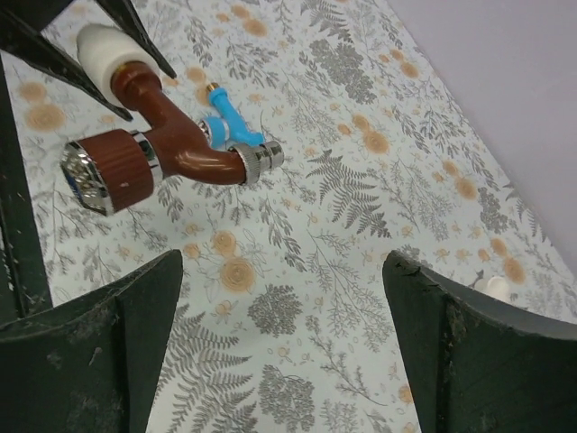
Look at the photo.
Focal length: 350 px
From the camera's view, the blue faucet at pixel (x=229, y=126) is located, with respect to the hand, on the left.
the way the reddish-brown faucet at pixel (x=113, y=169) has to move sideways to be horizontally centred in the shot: right.
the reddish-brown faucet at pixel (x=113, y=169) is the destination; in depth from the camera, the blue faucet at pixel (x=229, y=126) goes closer
